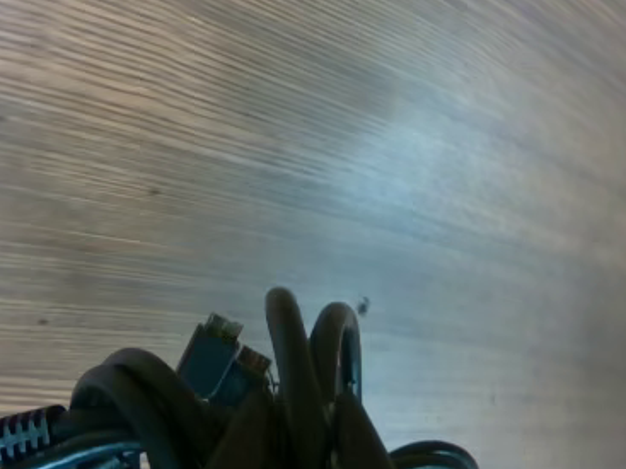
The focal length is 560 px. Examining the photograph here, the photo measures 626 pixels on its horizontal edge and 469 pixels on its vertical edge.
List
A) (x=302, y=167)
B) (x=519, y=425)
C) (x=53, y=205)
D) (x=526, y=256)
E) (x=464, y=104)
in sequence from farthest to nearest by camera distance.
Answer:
(x=519, y=425), (x=526, y=256), (x=464, y=104), (x=302, y=167), (x=53, y=205)

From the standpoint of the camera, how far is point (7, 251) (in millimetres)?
216

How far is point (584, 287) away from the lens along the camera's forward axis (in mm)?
419

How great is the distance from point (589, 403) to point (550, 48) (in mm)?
357

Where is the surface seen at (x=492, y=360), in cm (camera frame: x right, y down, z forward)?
(13.1, 9.2, 40.7)

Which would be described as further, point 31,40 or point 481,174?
point 481,174

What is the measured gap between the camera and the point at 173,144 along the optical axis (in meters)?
0.227

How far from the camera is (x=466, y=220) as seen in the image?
1.072ft

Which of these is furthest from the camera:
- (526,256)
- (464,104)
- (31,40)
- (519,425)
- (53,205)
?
(519,425)

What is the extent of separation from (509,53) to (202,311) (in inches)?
8.04

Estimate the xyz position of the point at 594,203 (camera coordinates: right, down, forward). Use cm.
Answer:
(19.1, -2.1, 37.6)

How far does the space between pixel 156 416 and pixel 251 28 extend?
16.5 cm

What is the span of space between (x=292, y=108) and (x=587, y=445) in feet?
1.626

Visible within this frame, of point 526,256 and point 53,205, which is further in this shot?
point 526,256

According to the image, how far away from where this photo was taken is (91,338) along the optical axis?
251 millimetres

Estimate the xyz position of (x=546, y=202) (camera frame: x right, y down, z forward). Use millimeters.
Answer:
(149, -21, 353)

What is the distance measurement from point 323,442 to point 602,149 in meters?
0.343

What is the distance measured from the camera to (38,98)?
0.646 ft

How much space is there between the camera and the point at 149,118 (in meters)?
0.218

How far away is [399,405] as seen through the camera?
381 millimetres

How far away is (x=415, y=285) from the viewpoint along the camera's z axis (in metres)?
0.332

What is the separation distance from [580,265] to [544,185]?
0.305 feet

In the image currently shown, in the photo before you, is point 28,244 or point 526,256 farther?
point 526,256
